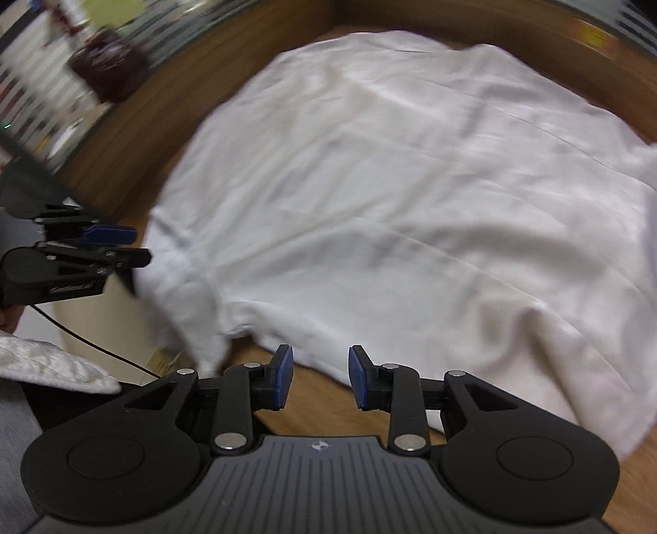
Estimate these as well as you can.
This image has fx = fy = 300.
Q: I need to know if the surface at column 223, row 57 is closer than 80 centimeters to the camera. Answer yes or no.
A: Yes
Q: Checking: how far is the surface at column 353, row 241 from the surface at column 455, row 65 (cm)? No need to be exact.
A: About 32 centimeters apart.
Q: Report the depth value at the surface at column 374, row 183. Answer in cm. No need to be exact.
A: Roughly 29 centimeters.
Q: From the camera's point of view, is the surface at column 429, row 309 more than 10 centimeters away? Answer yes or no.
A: Yes
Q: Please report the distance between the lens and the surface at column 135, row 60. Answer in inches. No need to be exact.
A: About 10 inches from the camera.
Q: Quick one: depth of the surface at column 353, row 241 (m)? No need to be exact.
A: Estimated at 0.27 meters.
